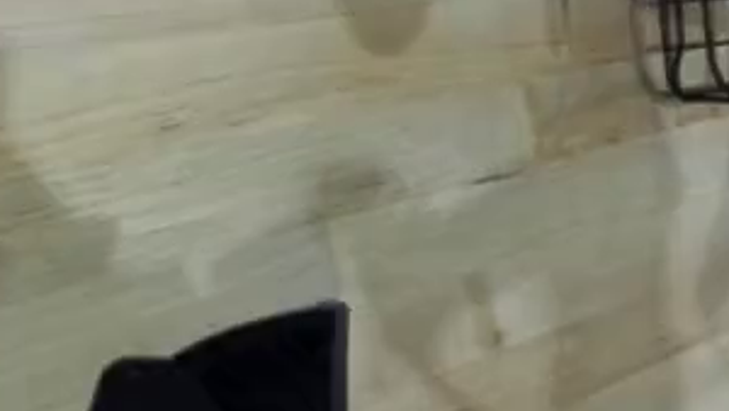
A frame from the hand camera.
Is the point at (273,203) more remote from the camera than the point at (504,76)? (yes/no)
No.
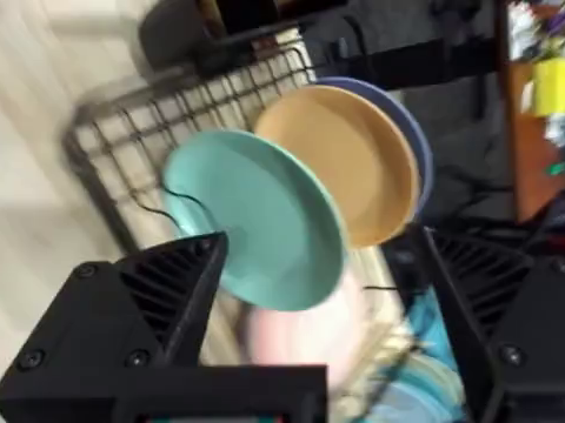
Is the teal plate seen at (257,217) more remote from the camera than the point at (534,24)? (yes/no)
No.
